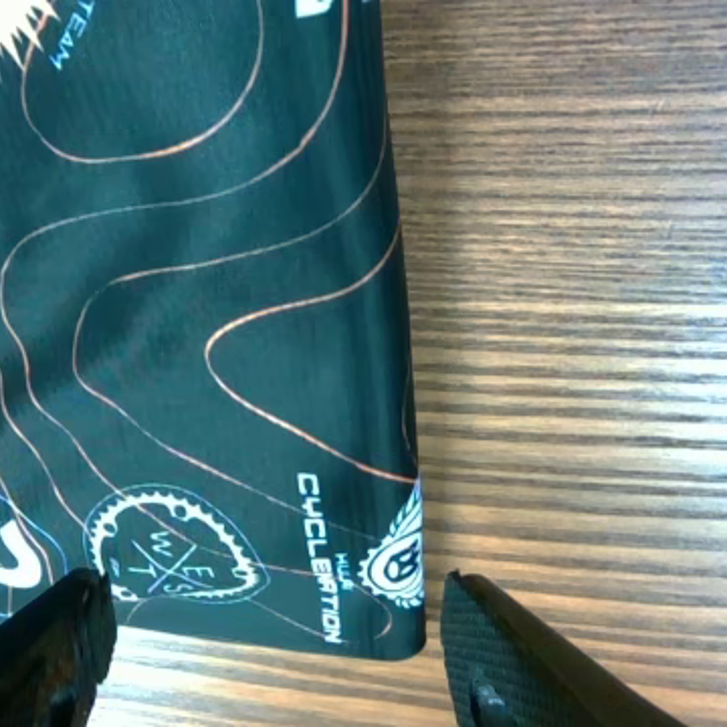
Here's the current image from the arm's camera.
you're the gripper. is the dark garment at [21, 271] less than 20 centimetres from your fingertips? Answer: yes
